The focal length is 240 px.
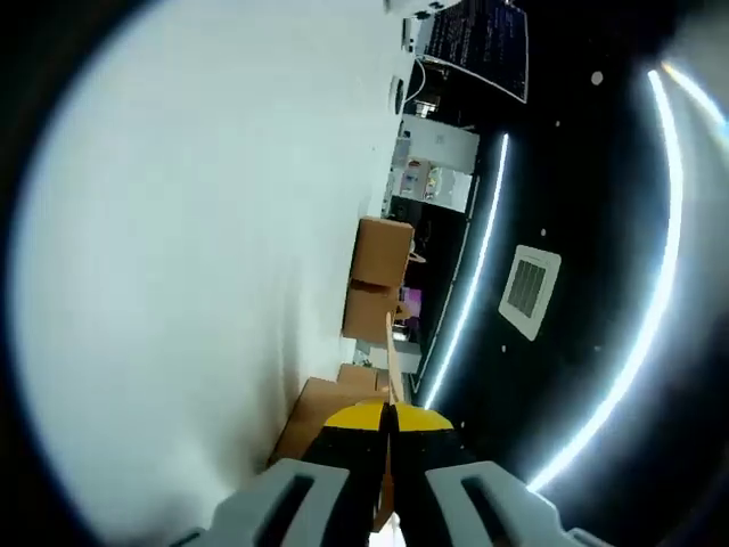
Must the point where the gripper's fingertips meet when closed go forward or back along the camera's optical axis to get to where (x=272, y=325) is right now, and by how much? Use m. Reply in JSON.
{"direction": "back", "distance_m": 0.027}

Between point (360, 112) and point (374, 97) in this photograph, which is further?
point (374, 97)

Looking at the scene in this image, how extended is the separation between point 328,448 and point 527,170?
361.5 centimetres

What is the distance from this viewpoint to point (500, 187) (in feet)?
10.87

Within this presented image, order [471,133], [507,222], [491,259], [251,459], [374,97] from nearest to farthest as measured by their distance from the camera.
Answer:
[251,459], [374,97], [507,222], [491,259], [471,133]

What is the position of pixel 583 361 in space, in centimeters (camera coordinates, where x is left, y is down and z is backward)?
(-166.8, 55.9, -142.0)

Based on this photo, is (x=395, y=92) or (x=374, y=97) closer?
(x=374, y=97)

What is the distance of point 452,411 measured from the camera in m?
3.75

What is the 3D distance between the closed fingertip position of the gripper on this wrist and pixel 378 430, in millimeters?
42

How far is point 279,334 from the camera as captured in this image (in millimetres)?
108

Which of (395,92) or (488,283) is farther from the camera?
(488,283)

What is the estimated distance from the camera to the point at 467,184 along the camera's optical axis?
12.218 ft

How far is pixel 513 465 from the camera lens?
72.65 inches

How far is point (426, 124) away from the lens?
4214mm

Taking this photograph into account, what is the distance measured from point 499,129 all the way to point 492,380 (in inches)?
166.85

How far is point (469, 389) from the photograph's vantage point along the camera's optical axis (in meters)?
3.39

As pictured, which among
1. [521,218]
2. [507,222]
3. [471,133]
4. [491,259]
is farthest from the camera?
[471,133]

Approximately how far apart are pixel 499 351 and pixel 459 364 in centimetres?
123.4

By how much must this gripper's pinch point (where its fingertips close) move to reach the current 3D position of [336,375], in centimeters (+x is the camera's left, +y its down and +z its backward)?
(8.6, 10.7, -32.0)

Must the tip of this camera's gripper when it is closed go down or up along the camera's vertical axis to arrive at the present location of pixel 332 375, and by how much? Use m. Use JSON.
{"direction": "down", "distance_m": 0.084}

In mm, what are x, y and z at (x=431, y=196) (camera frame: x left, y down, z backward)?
(-818, -1642, -3766)

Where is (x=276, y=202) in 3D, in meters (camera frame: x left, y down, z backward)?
(0.038, -0.033, -0.076)

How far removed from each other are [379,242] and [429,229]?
5.18 meters

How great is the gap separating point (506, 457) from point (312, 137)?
308.8 cm

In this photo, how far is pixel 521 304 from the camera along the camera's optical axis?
245.0 cm

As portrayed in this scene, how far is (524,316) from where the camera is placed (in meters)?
2.33

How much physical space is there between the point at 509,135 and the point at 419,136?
202.4 centimetres
